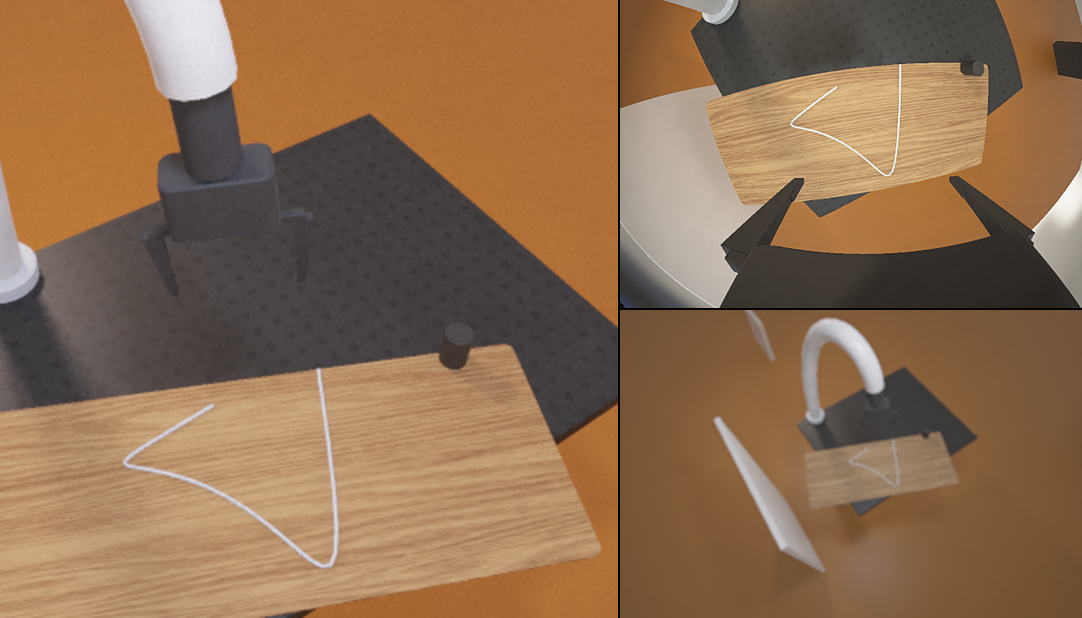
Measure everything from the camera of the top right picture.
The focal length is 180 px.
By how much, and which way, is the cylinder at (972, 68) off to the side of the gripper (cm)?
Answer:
21.1 centimetres to the right
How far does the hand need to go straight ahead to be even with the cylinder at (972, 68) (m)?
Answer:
0.230 metres
